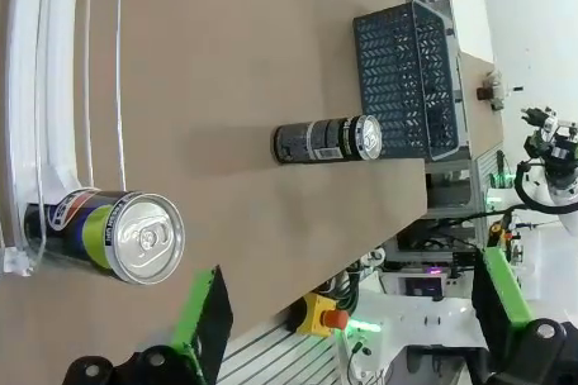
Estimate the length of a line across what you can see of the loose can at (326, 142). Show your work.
True size ≈ 5.3 cm
Opposite edges: (325, 119), (328, 162)
Apparent size = sqrt((328 - 325)^2 + (162 - 119)^2) = 43 px
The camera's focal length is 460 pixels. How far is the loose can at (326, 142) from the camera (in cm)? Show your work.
Depth = focal length * true size / apparent size = 460 * 5.3 / 43 = 56.7 cm
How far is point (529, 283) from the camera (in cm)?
287.8
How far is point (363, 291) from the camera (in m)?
1.04
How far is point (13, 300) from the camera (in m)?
0.28
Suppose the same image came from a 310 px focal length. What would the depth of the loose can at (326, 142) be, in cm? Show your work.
Depth = focal length * true size / apparent size = 310 * 5.3 / 43 = 38.2 cm
